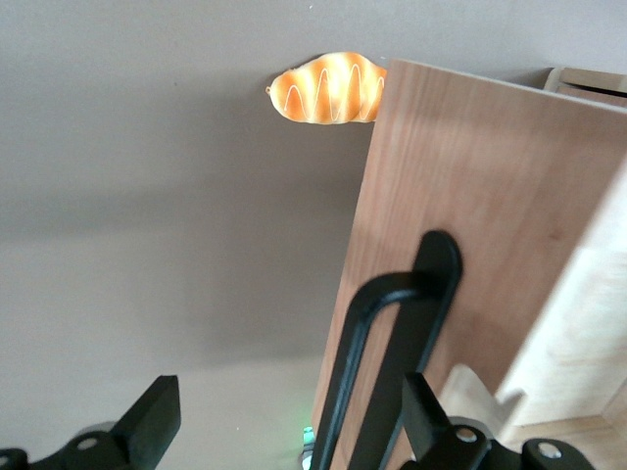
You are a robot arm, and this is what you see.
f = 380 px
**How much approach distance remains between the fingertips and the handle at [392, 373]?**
It's 3.0 centimetres.

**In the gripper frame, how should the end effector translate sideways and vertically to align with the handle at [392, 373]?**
Move the gripper 5.2 centimetres to the right and 2.2 centimetres down.

